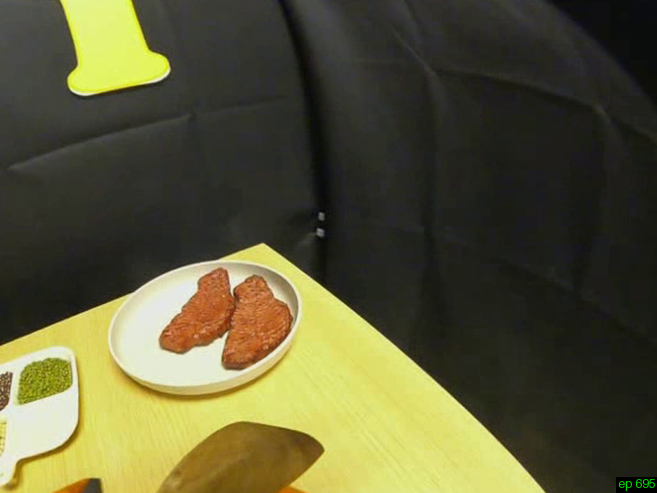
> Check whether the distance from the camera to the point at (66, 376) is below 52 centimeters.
Yep.
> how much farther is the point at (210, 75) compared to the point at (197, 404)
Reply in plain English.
The depth gap between the point at (197, 404) and the farther point at (210, 75) is 29.7 centimeters.
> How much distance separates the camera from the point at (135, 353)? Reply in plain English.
The camera sees the point at (135, 353) at a depth of 32.3 centimeters.
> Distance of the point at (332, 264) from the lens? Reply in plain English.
In camera coordinates, the point at (332, 264) has a depth of 89.7 centimeters.
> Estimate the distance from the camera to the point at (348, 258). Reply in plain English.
In camera coordinates, the point at (348, 258) has a depth of 85.9 centimeters.
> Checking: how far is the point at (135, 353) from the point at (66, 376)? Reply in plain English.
The 3D distance between the point at (135, 353) and the point at (66, 376) comes to 7.9 centimeters.
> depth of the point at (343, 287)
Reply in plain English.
The camera's distance to the point at (343, 287) comes out to 90.0 centimeters.
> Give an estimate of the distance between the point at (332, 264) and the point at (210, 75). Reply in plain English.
The distance separating the point at (332, 264) and the point at (210, 75) is roughly 53.4 centimeters.
